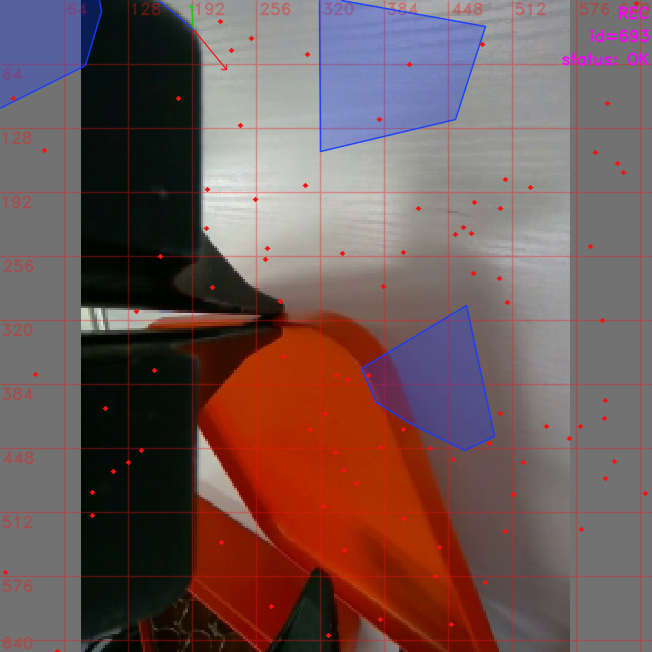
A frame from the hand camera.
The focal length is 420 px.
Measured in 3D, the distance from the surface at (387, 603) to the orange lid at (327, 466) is 9.3cm.
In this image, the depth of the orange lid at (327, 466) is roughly 19.4cm.
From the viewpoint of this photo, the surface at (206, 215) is 24.3cm away.
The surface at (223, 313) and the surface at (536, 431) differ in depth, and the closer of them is the surface at (223, 313).
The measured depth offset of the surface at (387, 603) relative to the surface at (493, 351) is 4.5cm.
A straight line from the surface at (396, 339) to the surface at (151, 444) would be 17.5cm long.
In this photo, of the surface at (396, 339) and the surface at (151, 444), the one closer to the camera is the surface at (151, 444).
